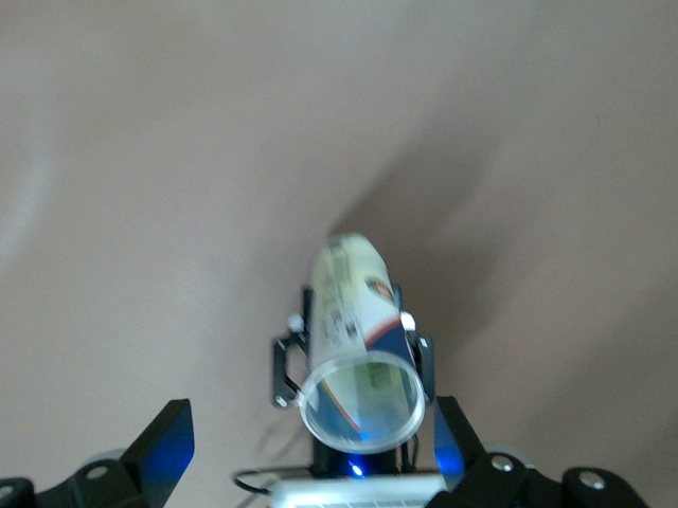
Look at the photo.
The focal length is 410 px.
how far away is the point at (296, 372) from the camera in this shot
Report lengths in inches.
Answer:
17.9 inches
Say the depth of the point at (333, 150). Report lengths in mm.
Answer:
386 millimeters
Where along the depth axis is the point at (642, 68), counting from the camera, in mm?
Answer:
358 millimeters
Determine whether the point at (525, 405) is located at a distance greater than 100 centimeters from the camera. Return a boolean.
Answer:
false
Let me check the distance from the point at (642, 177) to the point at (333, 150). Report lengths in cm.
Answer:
30.4 centimeters
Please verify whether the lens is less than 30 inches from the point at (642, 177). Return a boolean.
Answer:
true
